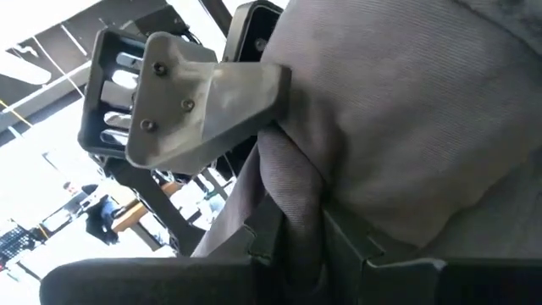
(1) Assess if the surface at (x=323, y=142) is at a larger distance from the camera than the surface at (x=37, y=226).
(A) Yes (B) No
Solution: (B)
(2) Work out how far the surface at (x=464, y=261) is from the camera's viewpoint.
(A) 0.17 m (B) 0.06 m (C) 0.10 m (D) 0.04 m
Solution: (D)
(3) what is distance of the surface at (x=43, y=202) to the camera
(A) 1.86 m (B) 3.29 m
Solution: (B)
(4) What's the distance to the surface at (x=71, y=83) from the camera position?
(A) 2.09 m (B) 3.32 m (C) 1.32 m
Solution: (B)
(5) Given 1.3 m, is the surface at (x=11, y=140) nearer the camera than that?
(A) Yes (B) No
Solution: (B)
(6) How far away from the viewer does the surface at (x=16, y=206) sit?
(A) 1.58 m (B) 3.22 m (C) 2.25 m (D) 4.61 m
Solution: (B)
